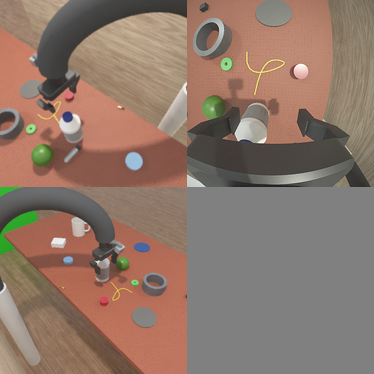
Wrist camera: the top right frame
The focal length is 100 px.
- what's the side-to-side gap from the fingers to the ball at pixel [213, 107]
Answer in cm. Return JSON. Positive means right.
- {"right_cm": -13.3}
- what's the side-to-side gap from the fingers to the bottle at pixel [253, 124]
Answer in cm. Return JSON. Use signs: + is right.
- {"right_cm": -2.6}
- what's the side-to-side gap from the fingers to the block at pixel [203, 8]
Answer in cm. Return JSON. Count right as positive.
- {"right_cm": -20.8}
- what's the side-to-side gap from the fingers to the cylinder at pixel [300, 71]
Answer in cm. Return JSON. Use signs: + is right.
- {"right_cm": 7.1}
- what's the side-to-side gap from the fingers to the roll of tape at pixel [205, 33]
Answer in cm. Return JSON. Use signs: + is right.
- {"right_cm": -18.0}
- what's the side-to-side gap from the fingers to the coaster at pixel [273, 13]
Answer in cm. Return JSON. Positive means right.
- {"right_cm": 1.1}
